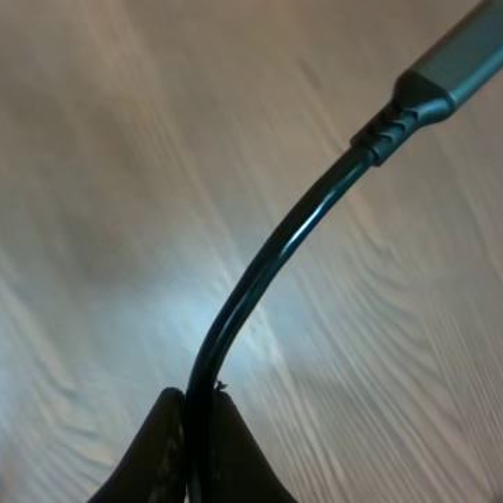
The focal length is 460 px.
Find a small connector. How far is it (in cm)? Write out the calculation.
Position in the image: (496, 30)
Edges: (432, 48), (472, 93)
Apparent size = √((472 - 432)² + (93 - 48)²) = 60 px
Real size ≈ 1.3 cm
Depth = focal length × real size / apparent size = 460 × 1.3 / 60 = 10.0 cm
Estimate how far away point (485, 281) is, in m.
0.408
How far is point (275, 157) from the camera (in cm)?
37.3
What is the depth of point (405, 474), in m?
0.401
